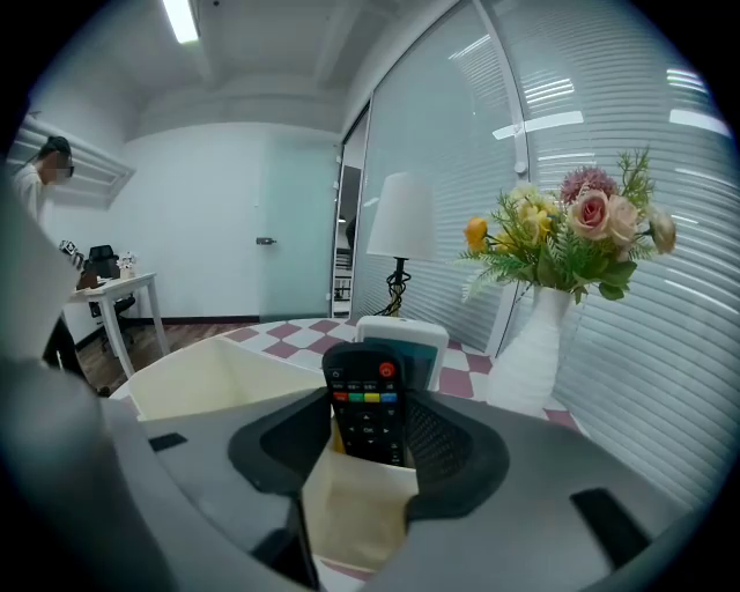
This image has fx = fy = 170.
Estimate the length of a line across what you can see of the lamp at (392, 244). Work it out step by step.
Actual size ≈ 13.6 cm
Endpoints: (368, 244), (434, 244)
Size in pixels = 434 − 368 = 66 px
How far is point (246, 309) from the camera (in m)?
1.91
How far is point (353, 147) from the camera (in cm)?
175.3
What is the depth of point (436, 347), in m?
0.10
